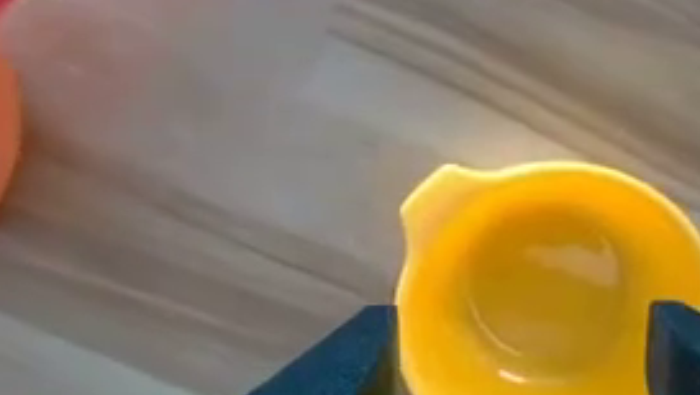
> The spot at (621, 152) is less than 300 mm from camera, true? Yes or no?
yes
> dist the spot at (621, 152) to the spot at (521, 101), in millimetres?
29
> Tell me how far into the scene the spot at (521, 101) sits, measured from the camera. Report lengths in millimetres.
212
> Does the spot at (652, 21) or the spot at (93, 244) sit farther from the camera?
spot at (93, 244)
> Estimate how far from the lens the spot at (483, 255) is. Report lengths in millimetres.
214
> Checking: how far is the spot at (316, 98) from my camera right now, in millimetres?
221
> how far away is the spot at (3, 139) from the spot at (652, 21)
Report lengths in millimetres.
169
